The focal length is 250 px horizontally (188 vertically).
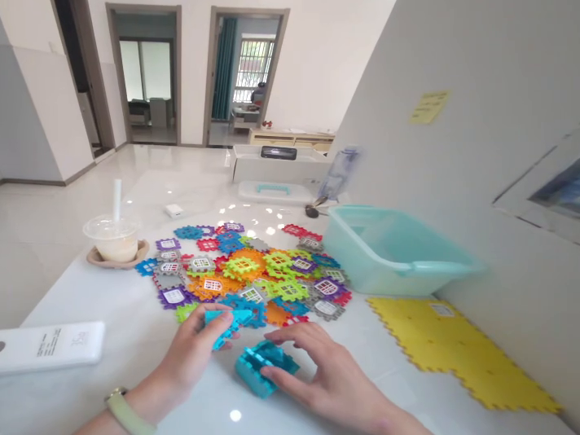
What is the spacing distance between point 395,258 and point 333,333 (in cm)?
27.8

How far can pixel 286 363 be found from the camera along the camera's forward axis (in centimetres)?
30.9

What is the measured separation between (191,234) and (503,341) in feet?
1.89

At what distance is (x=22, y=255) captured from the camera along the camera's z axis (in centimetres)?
117.9

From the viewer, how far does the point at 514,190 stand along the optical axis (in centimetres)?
51.4

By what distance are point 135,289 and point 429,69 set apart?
2.818ft

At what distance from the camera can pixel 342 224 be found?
21.75 inches

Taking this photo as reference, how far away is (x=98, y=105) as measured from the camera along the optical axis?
2.76 metres

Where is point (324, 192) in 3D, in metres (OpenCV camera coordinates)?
(0.104, -0.115, 0.972)

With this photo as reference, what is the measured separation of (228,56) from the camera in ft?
18.36

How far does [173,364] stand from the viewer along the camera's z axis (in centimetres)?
22.8

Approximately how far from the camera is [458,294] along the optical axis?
55.4 cm

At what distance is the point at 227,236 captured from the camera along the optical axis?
1.961 ft

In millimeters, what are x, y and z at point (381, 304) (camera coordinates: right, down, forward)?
(150, 204, 517)

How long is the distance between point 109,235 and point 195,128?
13.533 feet

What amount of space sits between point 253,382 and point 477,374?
316 millimetres

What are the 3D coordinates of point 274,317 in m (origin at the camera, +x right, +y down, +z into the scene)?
(-0.026, 0.212, 0.412)

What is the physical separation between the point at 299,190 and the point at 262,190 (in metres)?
0.15
